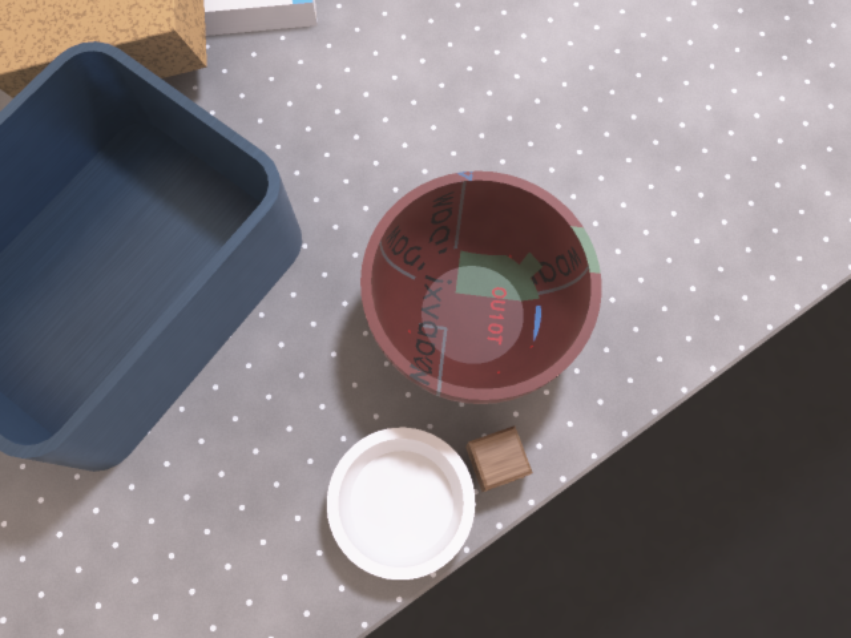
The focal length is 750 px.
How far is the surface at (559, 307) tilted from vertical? ~30°.
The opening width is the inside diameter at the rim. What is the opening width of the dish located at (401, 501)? ~2.1 inches.
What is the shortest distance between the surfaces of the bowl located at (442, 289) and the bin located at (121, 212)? ~1.6 inches.
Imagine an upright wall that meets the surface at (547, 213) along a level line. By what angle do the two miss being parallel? ~4°.
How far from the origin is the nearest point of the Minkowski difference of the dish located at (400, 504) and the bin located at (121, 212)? ~3.2 inches.
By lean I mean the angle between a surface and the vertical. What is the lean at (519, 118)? ~90°.
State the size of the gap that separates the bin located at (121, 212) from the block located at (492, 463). ~4.8 inches.
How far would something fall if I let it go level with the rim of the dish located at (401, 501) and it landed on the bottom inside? ~0.6 inches.
